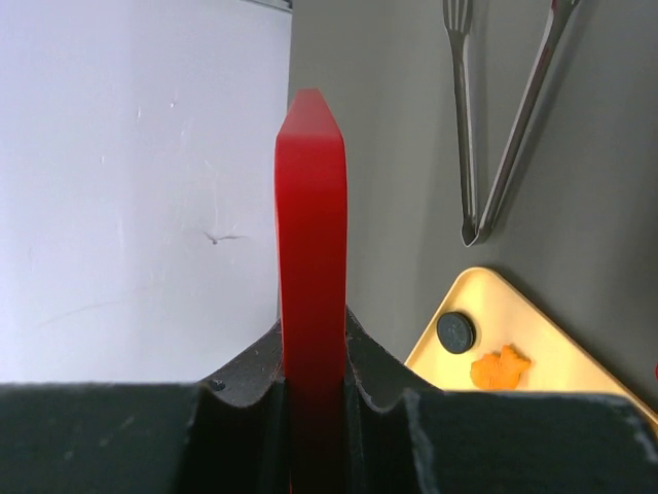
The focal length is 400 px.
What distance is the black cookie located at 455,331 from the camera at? 44.2 cm.
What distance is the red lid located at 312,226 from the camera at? 6.7 cm.
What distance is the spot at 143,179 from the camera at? 72.9 cm.
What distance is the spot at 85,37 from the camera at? 63.8 cm.
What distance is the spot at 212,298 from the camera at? 84.9 cm.
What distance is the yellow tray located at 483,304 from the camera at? 42.3 cm.
